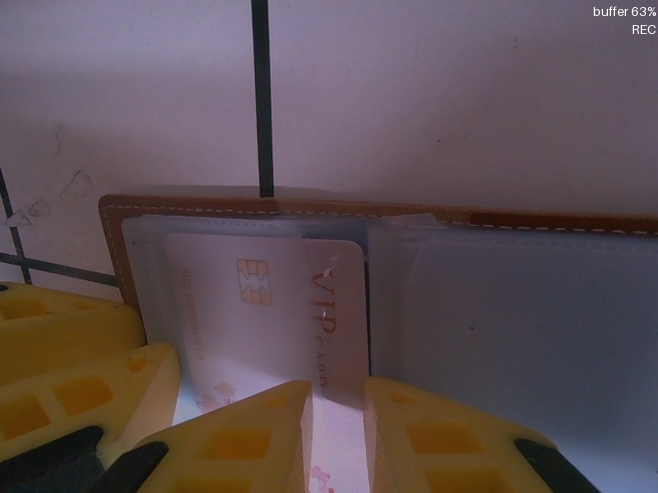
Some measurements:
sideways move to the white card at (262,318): left: 0.018 metres
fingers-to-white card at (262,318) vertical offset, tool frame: up: 0.012 metres
